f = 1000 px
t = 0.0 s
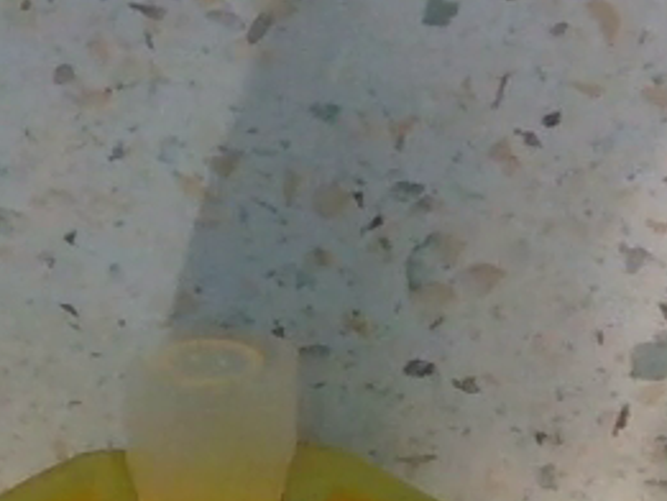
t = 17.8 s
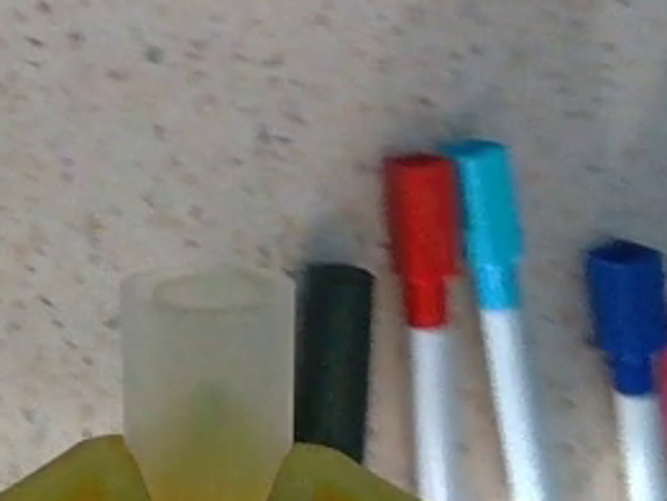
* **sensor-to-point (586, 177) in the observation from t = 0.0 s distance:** 9.6cm
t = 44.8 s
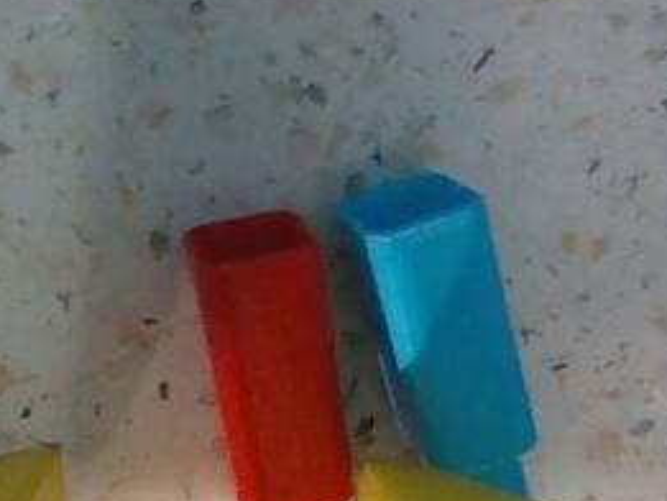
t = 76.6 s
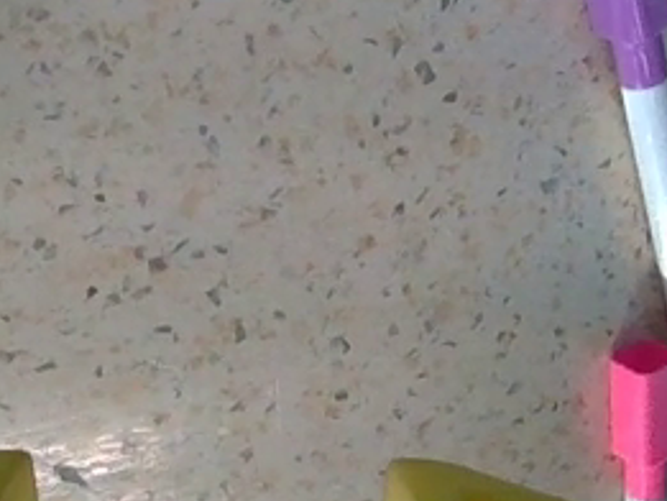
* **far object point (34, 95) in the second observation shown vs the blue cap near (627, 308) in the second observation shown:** The blue cap near (627, 308) in the second observation shown
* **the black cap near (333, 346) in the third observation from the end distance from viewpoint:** 19.8cm
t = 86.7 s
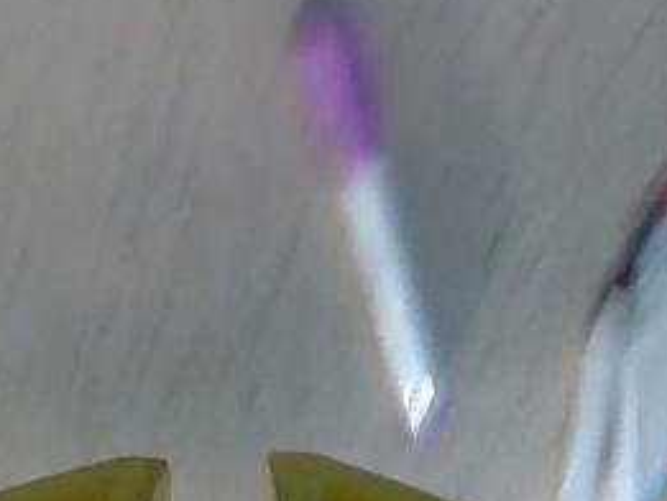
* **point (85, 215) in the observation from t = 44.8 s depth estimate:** 8.9cm
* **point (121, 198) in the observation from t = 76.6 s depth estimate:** 15.6cm
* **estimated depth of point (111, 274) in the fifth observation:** 20.1cm
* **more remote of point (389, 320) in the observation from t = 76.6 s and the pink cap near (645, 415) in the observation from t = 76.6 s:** The pink cap near (645, 415) in the observation from t = 76.6 s
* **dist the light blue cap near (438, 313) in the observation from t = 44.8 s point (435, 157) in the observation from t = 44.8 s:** 1.7cm
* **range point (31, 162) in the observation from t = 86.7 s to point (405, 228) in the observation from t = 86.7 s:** 9.4cm
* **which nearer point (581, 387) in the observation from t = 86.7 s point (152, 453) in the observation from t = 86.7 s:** Point (152, 453) in the observation from t = 86.7 s
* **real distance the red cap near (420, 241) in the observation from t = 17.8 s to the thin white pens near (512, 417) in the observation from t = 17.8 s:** 4.9cm
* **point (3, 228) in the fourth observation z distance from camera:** 14.7cm
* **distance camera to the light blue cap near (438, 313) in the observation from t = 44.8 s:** 8.7cm
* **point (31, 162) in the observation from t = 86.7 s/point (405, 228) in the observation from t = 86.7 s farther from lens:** Point (405, 228) in the observation from t = 86.7 s
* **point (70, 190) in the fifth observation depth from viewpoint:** 19.1cm
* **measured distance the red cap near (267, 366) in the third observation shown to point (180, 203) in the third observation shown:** 1.7cm
